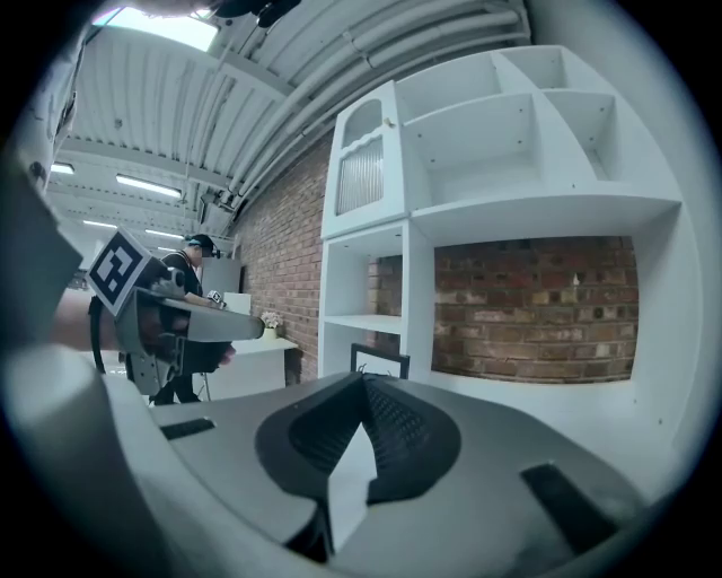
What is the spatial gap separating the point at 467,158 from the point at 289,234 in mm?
1339

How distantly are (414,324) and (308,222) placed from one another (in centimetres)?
111.0

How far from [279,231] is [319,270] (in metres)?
0.804

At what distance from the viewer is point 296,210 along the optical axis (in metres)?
1.341

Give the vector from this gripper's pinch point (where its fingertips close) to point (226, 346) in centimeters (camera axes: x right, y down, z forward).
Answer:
(-14.9, 1.8, 5.4)

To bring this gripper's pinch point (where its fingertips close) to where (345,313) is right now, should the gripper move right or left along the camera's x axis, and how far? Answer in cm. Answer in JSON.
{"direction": "left", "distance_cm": 4.7}

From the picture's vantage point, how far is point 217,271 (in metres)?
1.817

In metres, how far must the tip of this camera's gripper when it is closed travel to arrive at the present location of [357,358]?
0.329

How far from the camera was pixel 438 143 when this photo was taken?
0.439 meters

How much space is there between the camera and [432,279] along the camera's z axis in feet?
1.679

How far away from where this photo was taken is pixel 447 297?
0.586 meters

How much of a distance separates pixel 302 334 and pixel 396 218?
1014 mm

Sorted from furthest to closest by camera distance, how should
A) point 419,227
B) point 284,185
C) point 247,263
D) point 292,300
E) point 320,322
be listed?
point 247,263 → point 284,185 → point 292,300 → point 320,322 → point 419,227

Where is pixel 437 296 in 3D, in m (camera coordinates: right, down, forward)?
(0.288, 0.044, 0.610)

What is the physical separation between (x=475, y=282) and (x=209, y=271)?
2622 millimetres

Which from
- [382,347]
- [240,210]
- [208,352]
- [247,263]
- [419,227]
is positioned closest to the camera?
[208,352]

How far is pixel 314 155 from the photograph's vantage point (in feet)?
4.255

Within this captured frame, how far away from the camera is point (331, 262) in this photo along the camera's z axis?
21.39 inches

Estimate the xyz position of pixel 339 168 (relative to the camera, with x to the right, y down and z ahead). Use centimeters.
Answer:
(-7.7, -40.8, 52.8)

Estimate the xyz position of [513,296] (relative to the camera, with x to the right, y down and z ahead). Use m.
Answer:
(0.501, 0.038, 0.447)

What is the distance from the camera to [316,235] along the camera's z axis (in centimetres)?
111.6

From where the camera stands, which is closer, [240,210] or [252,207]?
[252,207]

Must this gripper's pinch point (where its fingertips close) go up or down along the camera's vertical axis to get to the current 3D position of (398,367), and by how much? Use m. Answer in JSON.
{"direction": "down", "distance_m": 0.122}

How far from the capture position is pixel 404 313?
0.355 metres

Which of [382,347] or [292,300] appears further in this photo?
[292,300]

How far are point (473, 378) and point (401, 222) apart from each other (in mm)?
508

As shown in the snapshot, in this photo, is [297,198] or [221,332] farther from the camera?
[297,198]
